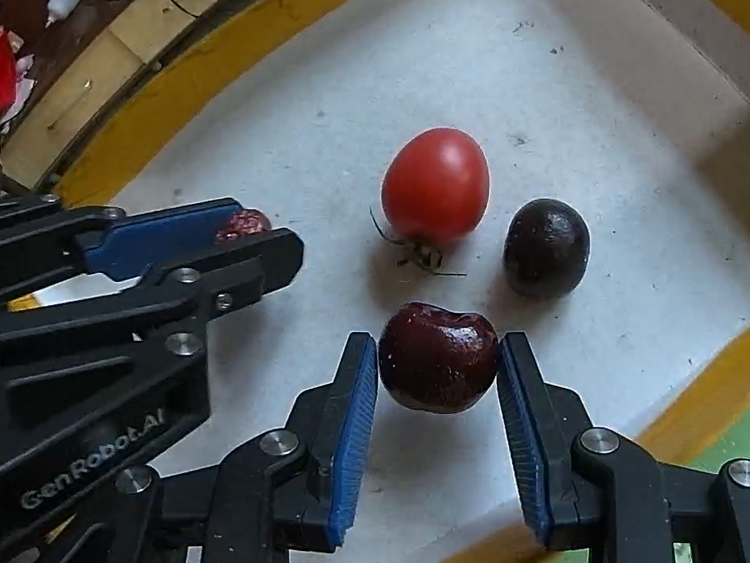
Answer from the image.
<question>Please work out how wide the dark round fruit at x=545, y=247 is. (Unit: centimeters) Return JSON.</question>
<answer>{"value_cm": 2.3}</answer>
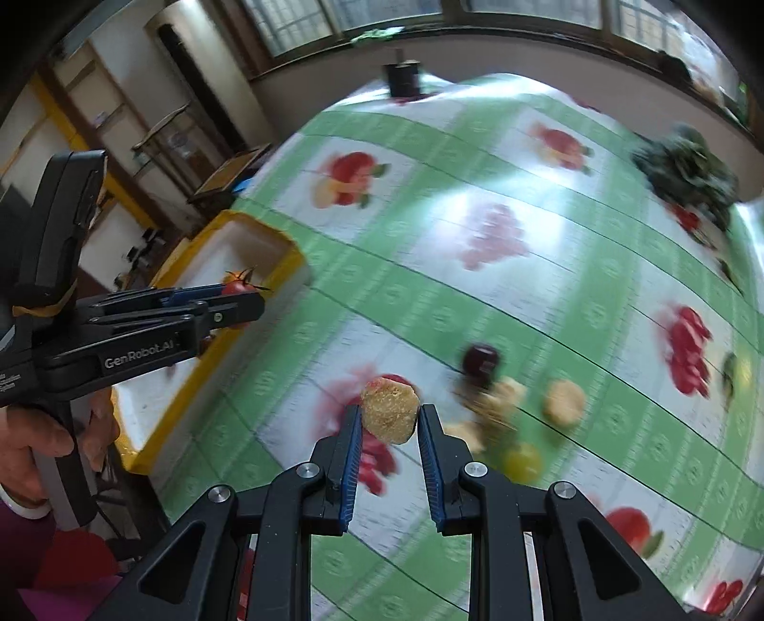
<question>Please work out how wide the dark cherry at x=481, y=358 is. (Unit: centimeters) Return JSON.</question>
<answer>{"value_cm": 2.3}</answer>
